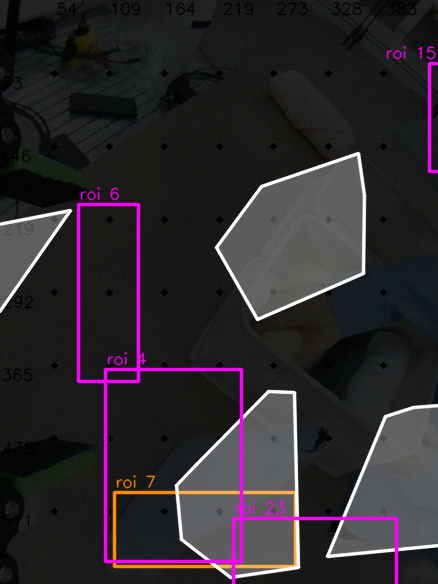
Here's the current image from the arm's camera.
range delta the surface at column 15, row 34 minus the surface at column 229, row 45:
-207.5 centimetres
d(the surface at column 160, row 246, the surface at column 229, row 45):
264.2 centimetres
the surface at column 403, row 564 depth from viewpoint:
155.4 centimetres
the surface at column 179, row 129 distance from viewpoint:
74.6 centimetres
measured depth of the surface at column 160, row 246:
62.0 centimetres
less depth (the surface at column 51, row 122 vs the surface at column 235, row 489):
the surface at column 235, row 489
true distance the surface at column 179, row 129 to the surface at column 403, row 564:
190.4 centimetres
